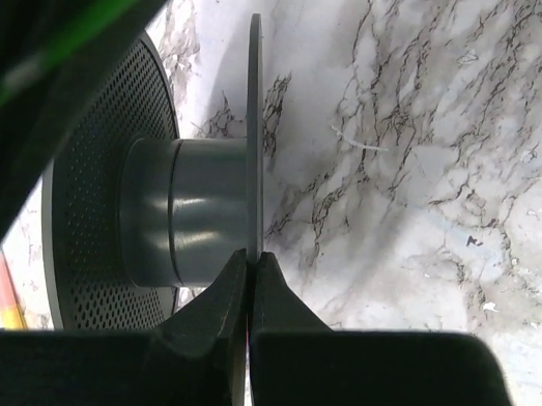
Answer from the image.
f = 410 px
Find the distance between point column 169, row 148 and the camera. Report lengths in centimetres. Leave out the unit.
19.6
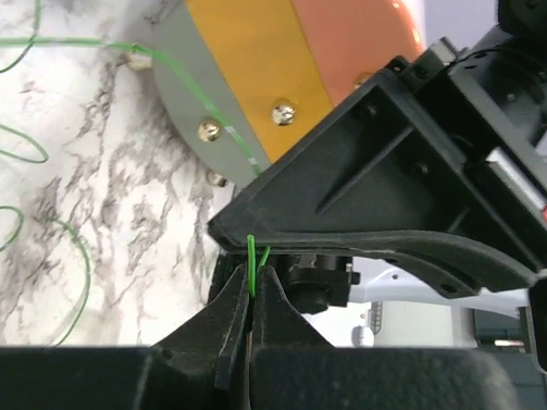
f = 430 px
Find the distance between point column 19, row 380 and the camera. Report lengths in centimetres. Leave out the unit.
3.1
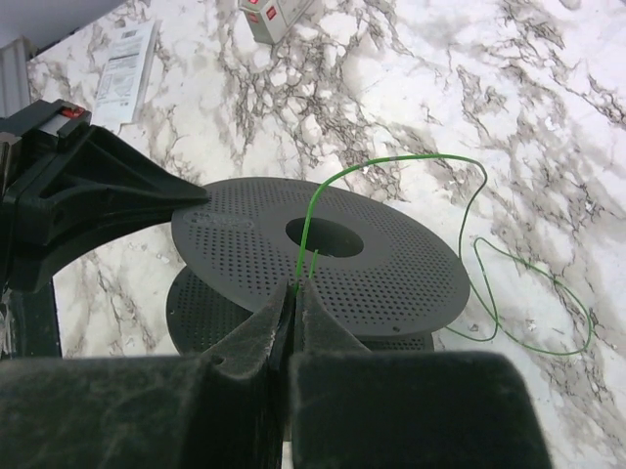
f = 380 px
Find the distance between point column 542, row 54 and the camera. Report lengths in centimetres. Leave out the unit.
39.0
